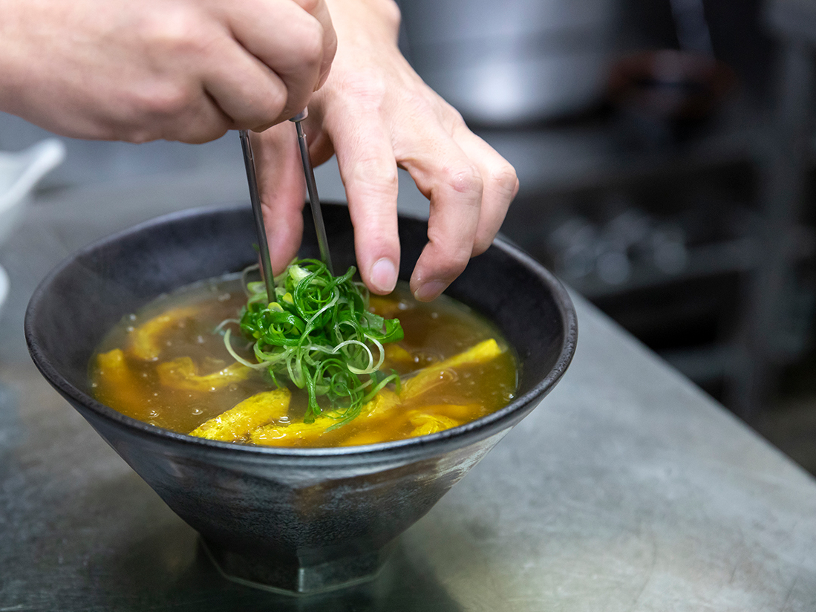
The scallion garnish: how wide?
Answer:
The scallion garnish: about 6.9 cm.
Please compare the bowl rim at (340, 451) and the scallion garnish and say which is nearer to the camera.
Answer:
That's the bowl rim.
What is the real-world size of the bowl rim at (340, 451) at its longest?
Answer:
I make the bowl rim at (340, 451) about 18.0 cm.
